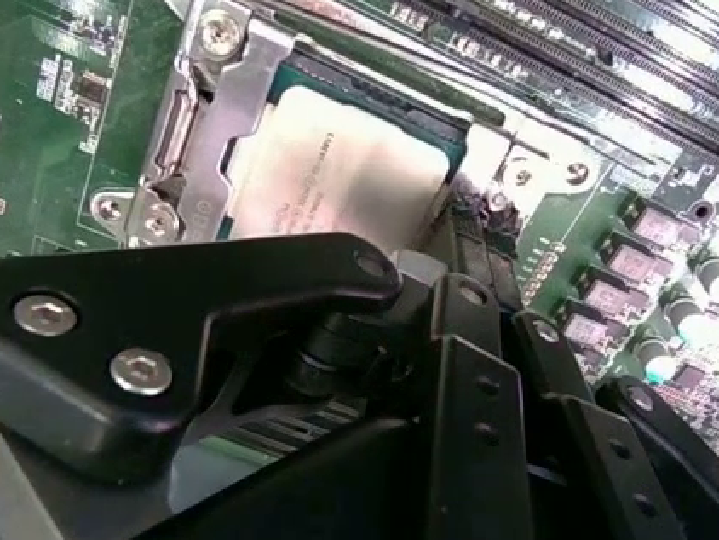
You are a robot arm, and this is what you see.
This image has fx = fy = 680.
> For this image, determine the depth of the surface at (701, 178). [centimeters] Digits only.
14.9
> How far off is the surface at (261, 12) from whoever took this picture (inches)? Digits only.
5.5
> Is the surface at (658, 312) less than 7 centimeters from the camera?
No.
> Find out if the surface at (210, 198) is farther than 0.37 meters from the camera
No.
